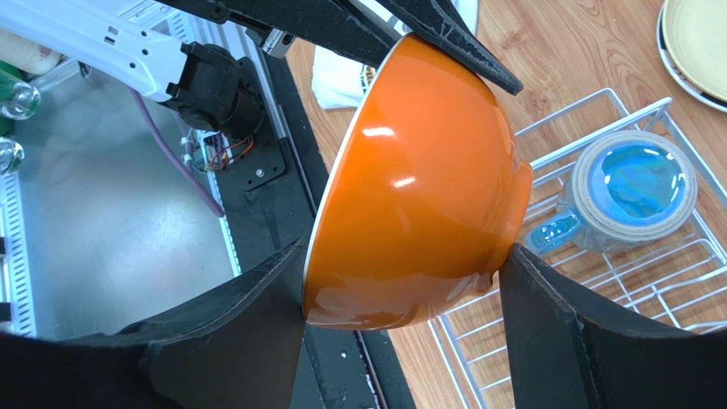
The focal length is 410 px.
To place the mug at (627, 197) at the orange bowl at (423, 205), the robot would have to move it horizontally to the left in the image.
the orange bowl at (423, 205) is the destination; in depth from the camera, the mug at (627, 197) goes closer
